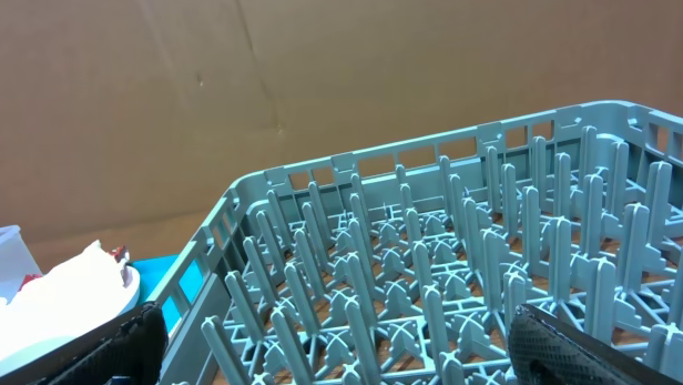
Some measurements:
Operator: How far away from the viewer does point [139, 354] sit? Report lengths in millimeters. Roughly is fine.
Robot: The estimated depth of point [139, 354] from the camera is 82 mm.
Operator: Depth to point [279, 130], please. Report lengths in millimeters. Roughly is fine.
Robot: In this image, the depth of point [279, 130] is roughly 606 mm.
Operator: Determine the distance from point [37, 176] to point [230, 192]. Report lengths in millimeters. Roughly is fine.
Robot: The Euclidean distance from point [37, 176] to point [230, 192] measures 506 mm.
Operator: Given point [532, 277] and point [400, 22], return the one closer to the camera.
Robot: The nearer to the camera, of point [532, 277] and point [400, 22], is point [532, 277].
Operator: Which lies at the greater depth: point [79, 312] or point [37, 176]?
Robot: Looking at point [79, 312] and point [37, 176], the one further back is point [37, 176].
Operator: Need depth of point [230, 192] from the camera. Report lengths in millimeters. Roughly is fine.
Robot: The distance from the camera to point [230, 192] is 458 mm.
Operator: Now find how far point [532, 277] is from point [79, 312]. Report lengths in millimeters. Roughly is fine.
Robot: Going straight from point [79, 312] to point [532, 277] covers 527 mm.
